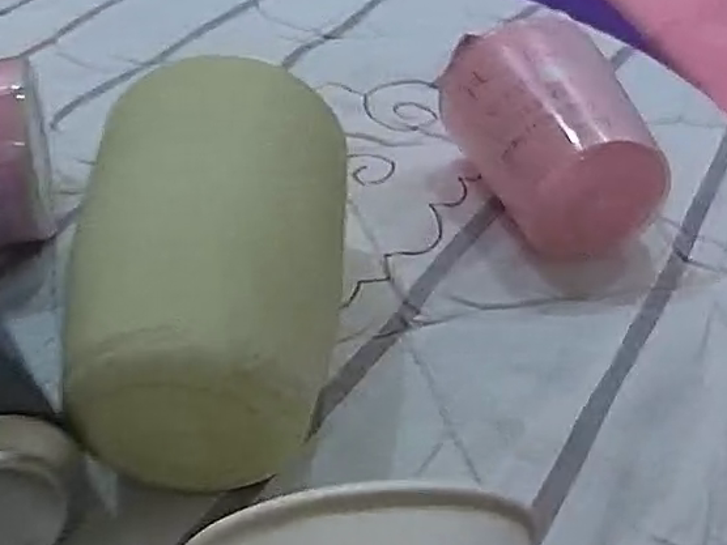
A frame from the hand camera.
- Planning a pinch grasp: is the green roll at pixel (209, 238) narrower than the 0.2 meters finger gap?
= yes
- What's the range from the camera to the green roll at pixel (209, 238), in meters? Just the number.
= 0.182
